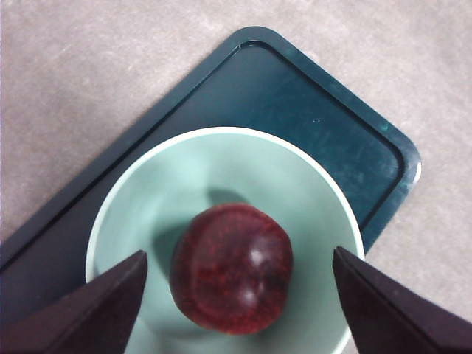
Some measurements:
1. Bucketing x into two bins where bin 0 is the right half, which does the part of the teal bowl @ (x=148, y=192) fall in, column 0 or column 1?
column 1
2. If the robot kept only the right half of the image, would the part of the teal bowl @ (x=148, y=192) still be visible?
no
